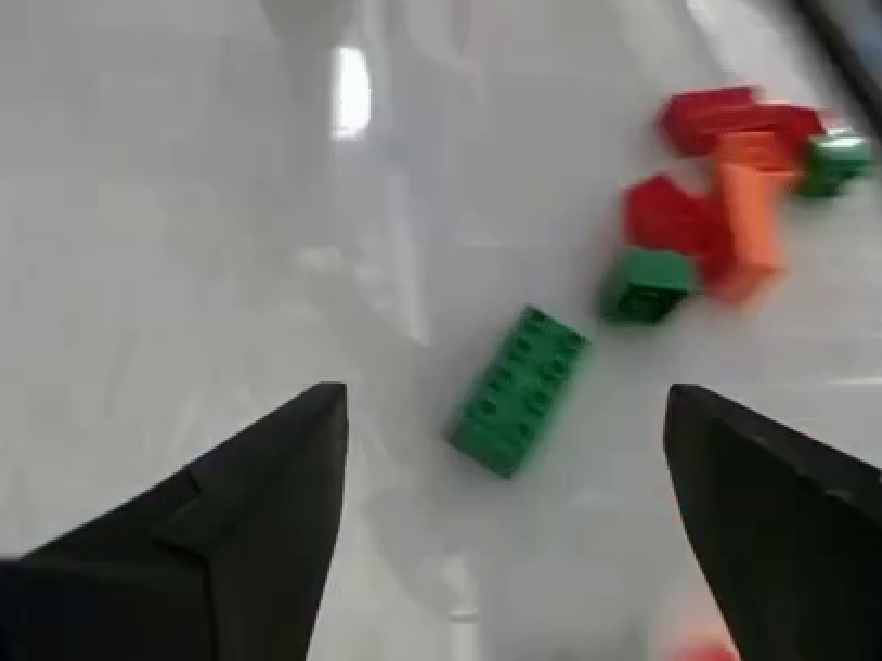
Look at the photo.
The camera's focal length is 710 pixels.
(1) Should a centred tool travel away from or towards the right side of the frame to grab the orange block at (744,189)?
1. away from
2. towards
Solution: 2. towards
(2) Suppose a depth sensor's output is colored so far things are bright and near things are dark. Which of the red block at (688,111) or the small green studded plastic brick at (514,399) shows up brighter?
1. the small green studded plastic brick
2. the red block
Solution: 2. the red block
(3) After turning the image a quarter turn clockwise, would the orange block at (744,189) sit below or above the small green studded plastic brick at (514,399)?
1. above
2. below
Solution: 2. below
(4) To set a block down between the red block at (688,111) and the small green studded plastic brick at (514,399) in the image, which side of the small green studded plastic brick at (514,399) should it go on, left or right?
1. left
2. right
Solution: 2. right
